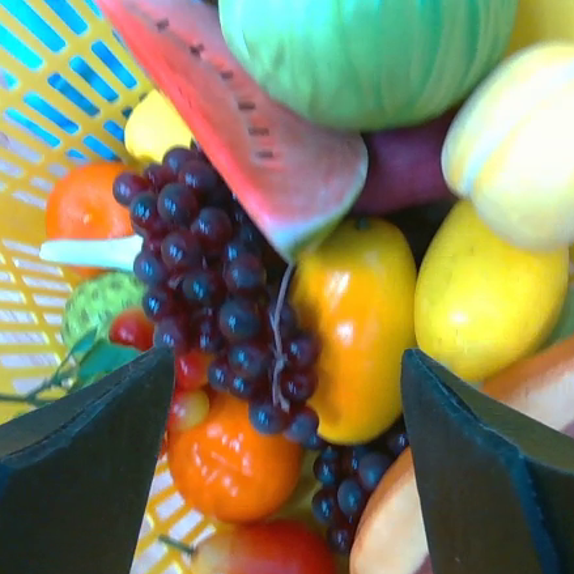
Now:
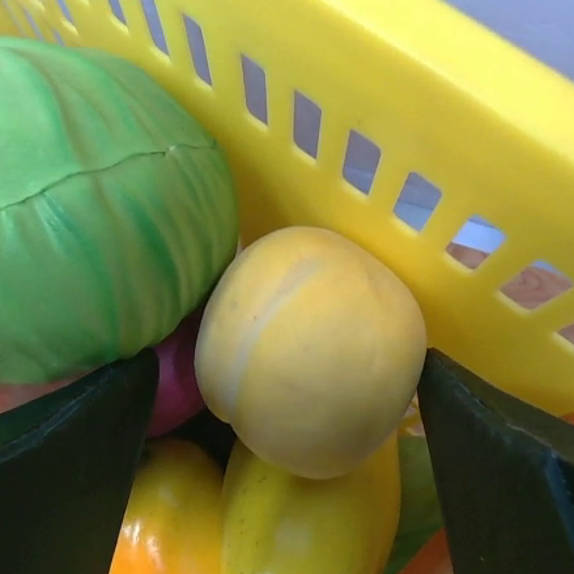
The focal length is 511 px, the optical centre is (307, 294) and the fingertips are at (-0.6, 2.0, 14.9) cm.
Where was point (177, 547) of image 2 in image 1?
[370, 299]
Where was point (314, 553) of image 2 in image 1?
[504, 306]
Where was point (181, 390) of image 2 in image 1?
[409, 177]
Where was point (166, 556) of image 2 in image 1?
[361, 304]
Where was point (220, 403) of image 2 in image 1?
[466, 173]
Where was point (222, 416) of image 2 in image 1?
[462, 186]
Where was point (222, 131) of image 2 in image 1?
out of view
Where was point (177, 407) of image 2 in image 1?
[405, 188]
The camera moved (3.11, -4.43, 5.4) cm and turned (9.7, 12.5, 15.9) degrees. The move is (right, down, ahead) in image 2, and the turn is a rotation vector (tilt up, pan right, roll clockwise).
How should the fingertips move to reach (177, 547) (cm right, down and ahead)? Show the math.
Match in image 1: (370, 299)
Lens distortion: small
Corrected for the turn = (370, 299) rotated by (-9.7, -12.5, -15.9) degrees = (270, 383)
Disparity in y = 383 - 547 = -164 px
Pixels from centre = 383 - 294 = 89 px
Depth = (focal length * move down - pixels from centre * move ahead) / disparity = (511 * (-4.43) - 89 * 5.4) / (-164) = (-2263.73 - 480.6) / (-164) = -2744.33 / (-164) = 16.7 cm
Right of the camera = (x - centre x) * depth / focal length = (177 - 307) * 16.7 / 511 = -4.2 cm
Down from the camera = (y - centre y) * depth / focal length = (547 - 294) * 16.7 / 511 = 8.3 cm
Offset = (right, down, depth) - fingertips = (-4.2, 8.3, 16.7) - (-0.6, 2.0, 14.9) = (-3.6, 6.3, 1.8) cm
Would closing now pinch that exact spot? no
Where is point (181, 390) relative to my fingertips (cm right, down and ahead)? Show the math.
Match in image 1: (409, 177)
Lens distortion: small
Corrected for the turn = (409, 177) rotated by (-9.7, -12.5, -15.9) degrees = (273, 258)
Disparity in y = 258 - 390 = -132 px
Pixels from centre = 258 - 294 = -36 px
Depth = (focal length * move down - pixels from centre * move ahead) / disparity = (511 * (-4.43) - (-36) * 5.4) / (-132) = (-2263.73 - (-194.4)) / (-132) = -2069.33 / (-132) = 15.7 cm
Right of the camera = (x - centre x) * depth / focal length = (181 - 307) * 15.7 / 511 = -3.9 cm
Down from the camera = (y - centre y) * depth / focal length = (390 - 294) * 15.7 / 511 = 2.9 cm
Offset = (right, down, depth) - fingertips = (-3.9, 2.9, 15.7) - (-0.6, 2.0, 14.9) = (-3.3, 0.9, 0.8) cm
Would closing now pinch that exact spot? maybe
